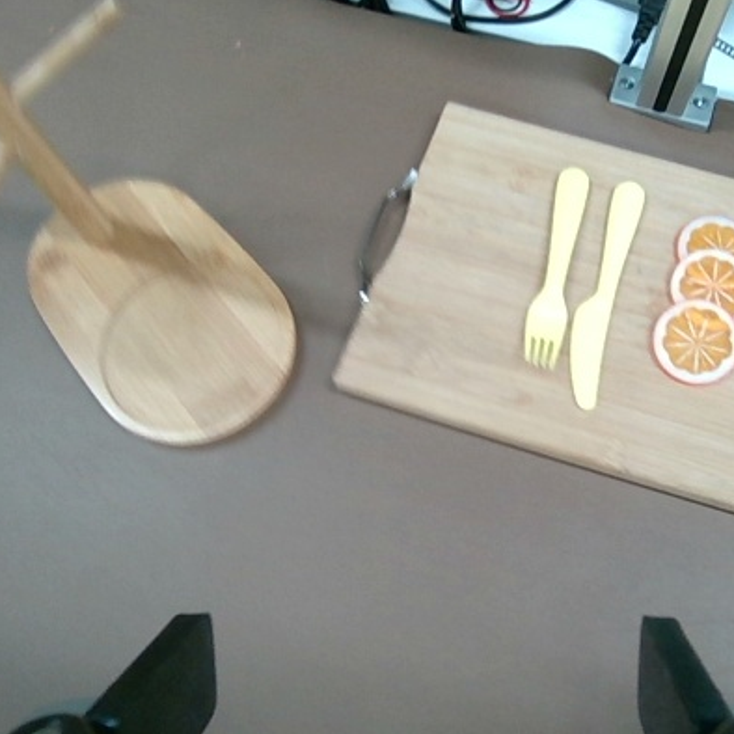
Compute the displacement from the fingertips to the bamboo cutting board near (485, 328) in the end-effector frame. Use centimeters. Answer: right by 1.9 cm, up by 7.1 cm, forward by 32.2 cm
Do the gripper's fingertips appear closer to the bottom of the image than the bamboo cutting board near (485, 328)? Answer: yes
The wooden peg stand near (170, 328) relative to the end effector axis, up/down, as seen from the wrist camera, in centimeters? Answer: up by 7.1 cm
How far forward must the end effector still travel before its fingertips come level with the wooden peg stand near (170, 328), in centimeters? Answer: 32.7 cm
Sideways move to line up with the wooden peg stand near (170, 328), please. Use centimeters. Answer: left by 19.3 cm
